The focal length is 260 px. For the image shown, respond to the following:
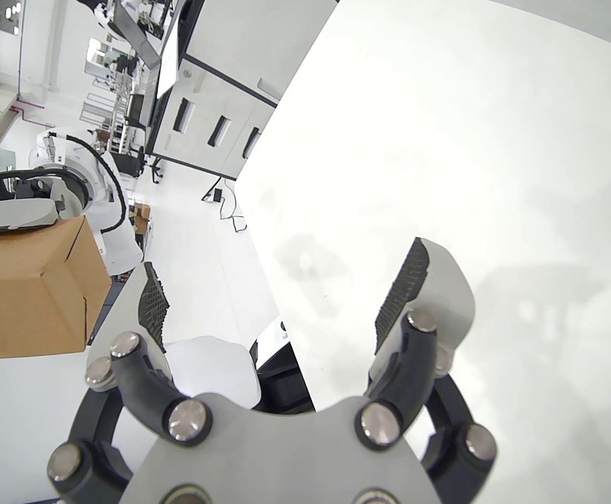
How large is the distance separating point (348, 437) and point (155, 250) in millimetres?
4520

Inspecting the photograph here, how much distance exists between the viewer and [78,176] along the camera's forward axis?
0.290 meters

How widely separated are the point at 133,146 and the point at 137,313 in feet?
15.871

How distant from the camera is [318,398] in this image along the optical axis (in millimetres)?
448

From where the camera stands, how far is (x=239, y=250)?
6.797 feet

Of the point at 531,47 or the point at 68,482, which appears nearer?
the point at 68,482

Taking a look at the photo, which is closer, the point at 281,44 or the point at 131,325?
the point at 131,325

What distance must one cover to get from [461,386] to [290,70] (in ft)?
3.119

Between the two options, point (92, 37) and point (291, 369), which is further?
point (92, 37)

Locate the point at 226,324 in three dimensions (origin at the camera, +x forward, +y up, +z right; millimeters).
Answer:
(2066, -599, -662)

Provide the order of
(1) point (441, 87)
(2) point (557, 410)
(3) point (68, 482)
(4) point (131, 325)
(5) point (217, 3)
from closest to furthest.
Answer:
(3) point (68, 482) < (4) point (131, 325) < (2) point (557, 410) < (1) point (441, 87) < (5) point (217, 3)

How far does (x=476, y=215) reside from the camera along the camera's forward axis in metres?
0.307

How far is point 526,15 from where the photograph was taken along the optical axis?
279 millimetres

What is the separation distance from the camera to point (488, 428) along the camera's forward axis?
270 mm

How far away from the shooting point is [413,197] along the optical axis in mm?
368

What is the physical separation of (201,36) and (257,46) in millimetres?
163

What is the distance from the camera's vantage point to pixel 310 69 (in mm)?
569

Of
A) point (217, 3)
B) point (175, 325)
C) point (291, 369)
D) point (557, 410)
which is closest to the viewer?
point (557, 410)

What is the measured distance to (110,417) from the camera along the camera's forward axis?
0.066 m

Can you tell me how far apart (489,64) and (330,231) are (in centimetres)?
32.3

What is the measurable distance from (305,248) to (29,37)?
22.761 ft

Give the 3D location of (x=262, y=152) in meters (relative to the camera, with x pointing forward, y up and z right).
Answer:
(0.679, 0.269, -0.121)

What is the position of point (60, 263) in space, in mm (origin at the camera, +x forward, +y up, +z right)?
(162, -9, -171)
